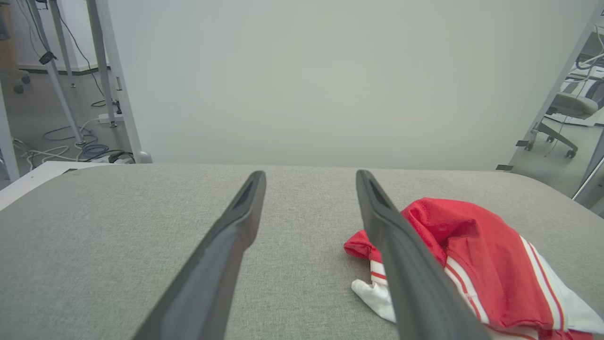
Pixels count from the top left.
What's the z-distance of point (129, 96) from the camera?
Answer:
0.602 meters.
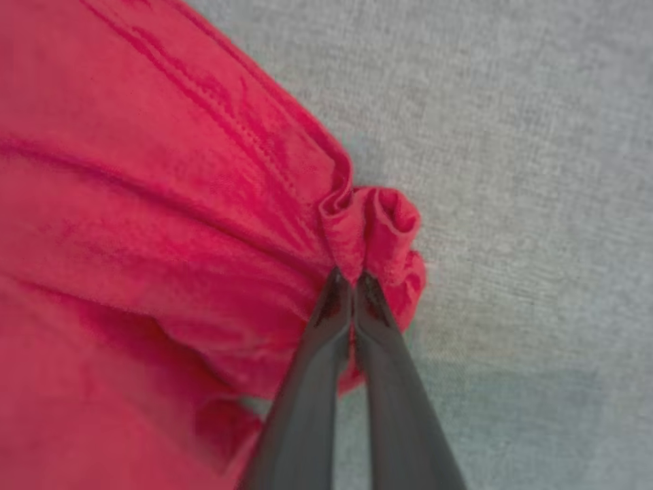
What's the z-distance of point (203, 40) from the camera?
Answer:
0.090 meters.
